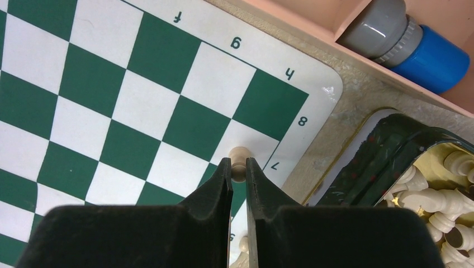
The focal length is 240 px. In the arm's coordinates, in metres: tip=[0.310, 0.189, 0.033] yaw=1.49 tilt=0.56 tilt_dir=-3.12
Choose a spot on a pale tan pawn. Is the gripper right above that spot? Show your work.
Pale tan pawn: at (239, 153)
Going straight down, the gripper lands at: (241, 149)
Offset right in the image ≈ -0.001 m
Offset up in the image ≈ -0.002 m
Image right, in the arm's axes = (cos(yaw), sin(yaw)) = (cos(1.49), sin(1.49)) = (0.081, 0.997)
Image up, in the arm's axes = (-sin(yaw), cos(yaw)) = (-0.997, 0.081)
Move = offset right · image right + offset up · image up = -0.001 · (0.081, 0.997) + (-0.002) · (-0.997, 0.081) = (0.002, -0.001) m
Target = tip + move = (0.310, 0.189) + (0.002, -0.001) = (0.312, 0.188) m
Distance to move = √(0.002² + (-0.001)²) = 0.002 m
Lined up (within 0.02 m)? 0.002 < 0.02, so yes
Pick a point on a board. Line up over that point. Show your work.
Board: at (147, 84)
Going straight down, the gripper lands at: (241, 149)
Offset right in the image ≈ -0.060 m
Offset up in the image ≈ 0.044 m
Image right, in the arm's axes = (cos(yaw), sin(yaw)) = (cos(1.49), sin(1.49)) = (0.081, 0.997)
Image up, in the arm's axes = (-sin(yaw), cos(yaw)) = (-0.997, 0.081)
Move = offset right · image right + offset up · image up = -0.060 · (0.081, 0.997) + 0.044 · (-0.997, 0.081) = (-0.049, -0.056) m
Target = tip + move = (0.310, 0.189) + (-0.049, -0.056) = (0.261, 0.133) m
Distance to move = √((-0.049)² + (-0.056)²) = 0.074 m
Lined up already (within 0.02 m)? 0.074 ≥ 0.02, so no
